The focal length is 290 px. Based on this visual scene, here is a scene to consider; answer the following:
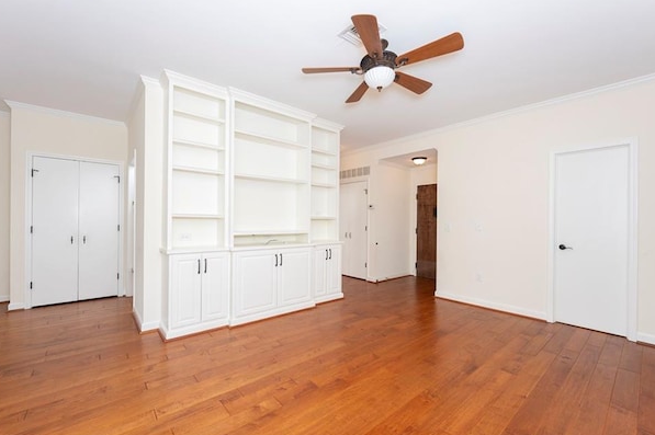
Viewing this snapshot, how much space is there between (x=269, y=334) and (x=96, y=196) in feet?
12.1

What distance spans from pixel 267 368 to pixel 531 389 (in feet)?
6.89

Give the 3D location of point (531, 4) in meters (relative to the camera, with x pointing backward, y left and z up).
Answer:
(-2.03, -1.45, 1.51)

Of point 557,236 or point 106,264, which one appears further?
point 106,264

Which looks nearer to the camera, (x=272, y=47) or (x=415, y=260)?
(x=272, y=47)

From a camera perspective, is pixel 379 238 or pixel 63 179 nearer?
pixel 63 179

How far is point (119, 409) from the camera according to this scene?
1.96m

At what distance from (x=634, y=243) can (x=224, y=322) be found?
182 inches

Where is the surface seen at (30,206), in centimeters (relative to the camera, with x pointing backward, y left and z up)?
(-423, 422, 15)

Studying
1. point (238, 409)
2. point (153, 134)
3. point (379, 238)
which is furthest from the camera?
point (379, 238)

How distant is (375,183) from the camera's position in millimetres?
5921

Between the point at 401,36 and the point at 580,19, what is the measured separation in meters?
1.33

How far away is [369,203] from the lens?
232 inches

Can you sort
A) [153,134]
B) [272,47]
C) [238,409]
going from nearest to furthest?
[238,409] < [272,47] < [153,134]

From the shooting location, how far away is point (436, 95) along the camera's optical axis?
351cm

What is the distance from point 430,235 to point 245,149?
4.24m

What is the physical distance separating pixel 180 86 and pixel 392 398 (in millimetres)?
3605

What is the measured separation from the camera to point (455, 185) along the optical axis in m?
4.61

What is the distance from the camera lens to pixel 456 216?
458 cm

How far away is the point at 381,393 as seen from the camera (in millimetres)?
2116

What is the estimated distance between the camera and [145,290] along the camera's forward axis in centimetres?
327

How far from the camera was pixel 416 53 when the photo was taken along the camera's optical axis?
2.17 meters

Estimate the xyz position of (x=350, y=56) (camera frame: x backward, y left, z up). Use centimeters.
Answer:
(-270, -22, 150)
